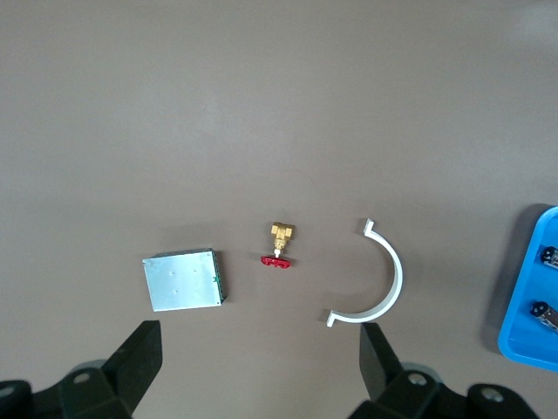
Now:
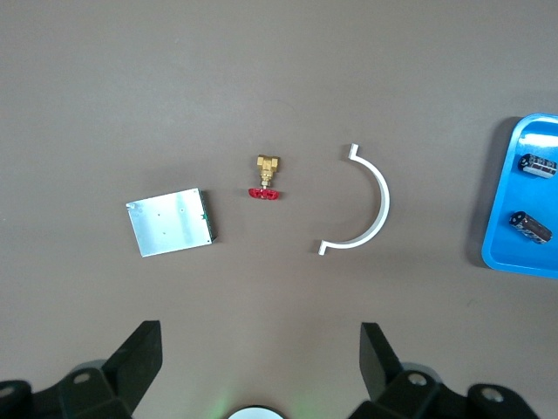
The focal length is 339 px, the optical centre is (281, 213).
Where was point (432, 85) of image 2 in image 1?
[453, 167]
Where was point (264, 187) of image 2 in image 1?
[277, 255]
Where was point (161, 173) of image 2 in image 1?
[178, 230]
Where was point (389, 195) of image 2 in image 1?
[402, 273]
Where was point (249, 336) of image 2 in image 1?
[251, 397]
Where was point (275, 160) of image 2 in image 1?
[289, 229]
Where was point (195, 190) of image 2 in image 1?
[209, 253]
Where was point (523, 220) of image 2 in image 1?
[546, 312]
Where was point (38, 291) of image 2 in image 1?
[54, 330]
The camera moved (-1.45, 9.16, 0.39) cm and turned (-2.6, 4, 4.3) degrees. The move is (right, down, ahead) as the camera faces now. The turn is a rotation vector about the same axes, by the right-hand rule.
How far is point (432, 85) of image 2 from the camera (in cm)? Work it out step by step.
Same point in image 1: (453, 167)
Lens distortion: small
Corrected for the turn = (453, 167) rotated by (2.6, -4, -4.3) degrees = (421, 141)
Disparity in y = 141 - 85 = 56 px
Pixels from centre = 141 - 213 = -72 px
Depth = (focal length * move down - pixels from centre * move ahead) / disparity = (339 * 9.16 - (-72) * 0.39) / 56 = (3105.24 - (-28.08)) / 56 = 3133.32 / 56 = 56.0 cm
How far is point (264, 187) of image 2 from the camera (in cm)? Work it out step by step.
Same point in image 1: (277, 255)
Lens distortion: small
Corrected for the turn = (277, 255) rotated by (2.6, -4, -4.3) degrees = (256, 241)
Disparity in y = 241 - 187 = 54 px
Pixels from centre = 241 - 213 = 28 px
Depth = (focal length * move down - pixels from centre * move ahead) / disparity = (339 * 9.16 - 28 * 0.39) / 54 = (3105.24 - 10.92) / 54 = 3094.32 / 54 = 57.3 cm
